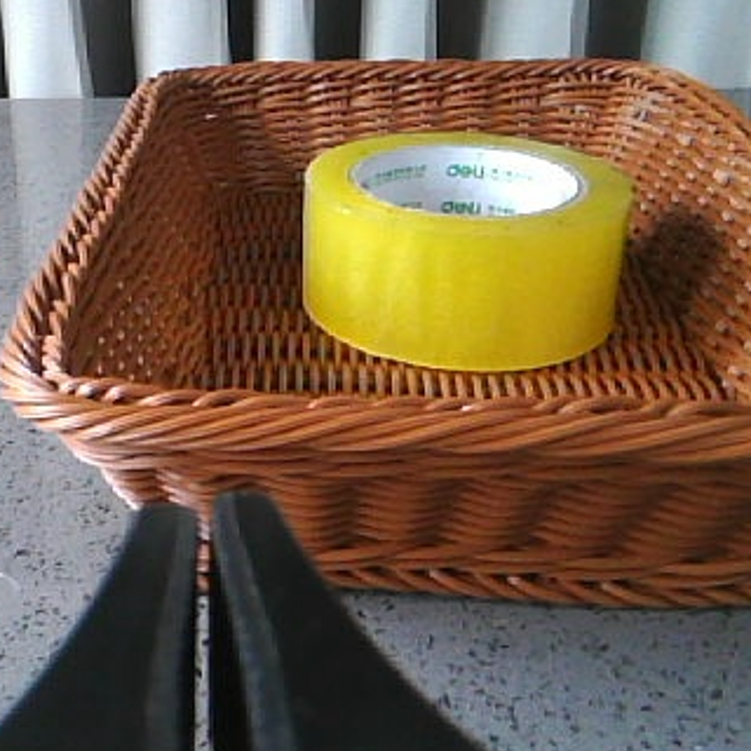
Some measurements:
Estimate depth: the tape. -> 14.4 inches
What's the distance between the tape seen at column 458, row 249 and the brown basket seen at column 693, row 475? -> 5.3 inches
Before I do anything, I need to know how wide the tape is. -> 4.2 inches
